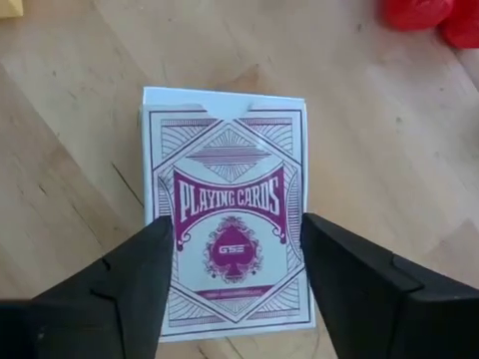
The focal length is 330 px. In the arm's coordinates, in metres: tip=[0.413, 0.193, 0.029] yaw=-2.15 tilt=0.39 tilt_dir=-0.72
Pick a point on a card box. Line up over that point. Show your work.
Card box: pixel (228, 223)
Spot straight below the gripper: (237, 226)
Gap right in the picture ≈ -0.004 m
Gap up in the picture ≈ 0.001 m
Picture right, in the arm's axes = (cos(yaw), sin(yaw)) = (cos(-2.15), sin(-2.15)) = (-0.547, -0.837)
Picture up, in the arm's axes = (-sin(yaw), cos(yaw)) = (0.837, -0.547)
Move = gap right × picture right + gap up × picture up = -0.004 × (-0.547, -0.837) + 0.001 × (0.837, -0.547) = (0.003, 0.003) m
New position = tip + move = (0.413, 0.193) + (0.003, 0.003) = (0.416, 0.196) m
Distance to move = √(0.003² + 0.003²) = 0.004 m
Lined up before moving (within 0.02 m)? 0.004 < 0.02, so yes
